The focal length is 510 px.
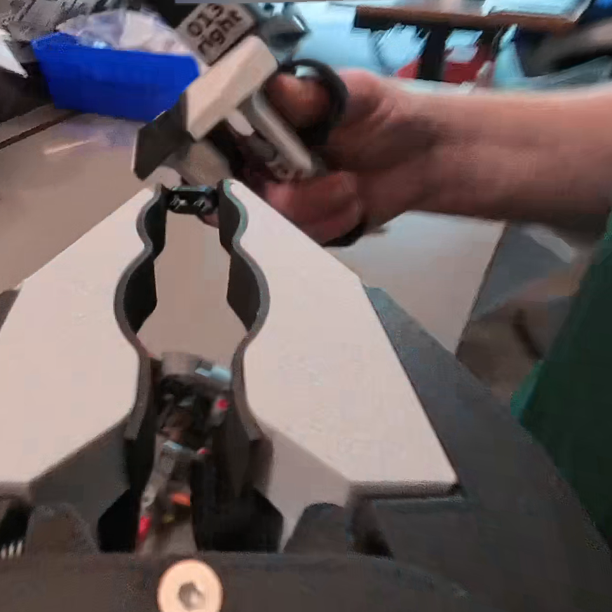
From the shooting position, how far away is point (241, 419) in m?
0.073

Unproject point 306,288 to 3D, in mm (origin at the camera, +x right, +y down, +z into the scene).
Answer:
(-2, -4, 97)

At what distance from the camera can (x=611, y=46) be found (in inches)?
66.63

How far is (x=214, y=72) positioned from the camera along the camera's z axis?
17.9cm

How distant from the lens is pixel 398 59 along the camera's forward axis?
307.4 cm

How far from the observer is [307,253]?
0.349 ft

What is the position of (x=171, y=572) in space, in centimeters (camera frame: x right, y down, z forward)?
(-1.4, 2.6, 5.3)

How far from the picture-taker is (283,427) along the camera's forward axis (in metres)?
0.073

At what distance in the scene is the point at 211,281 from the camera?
1.364ft

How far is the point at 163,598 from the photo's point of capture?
0.170 feet

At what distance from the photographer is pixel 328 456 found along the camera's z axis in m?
0.071

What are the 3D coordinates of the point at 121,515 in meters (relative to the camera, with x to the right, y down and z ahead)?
(-0.095, 0.102, 0.253)
